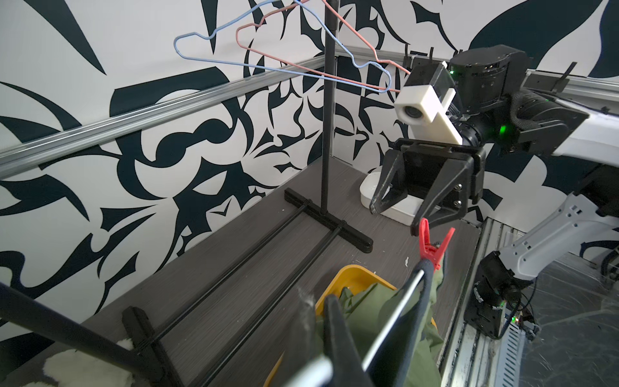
The vector from the surface at (230,42) to the surface at (561,196) has a length of 1034 mm.
Between the surface at (72,230) and the surface at (244,44), the nearer to the camera turns out to be the surface at (72,230).
The surface at (102,47) and the surface at (244,44) are 316 mm apart.
distance from the surface at (72,230) to the surface at (152,64) is roughly 384 mm
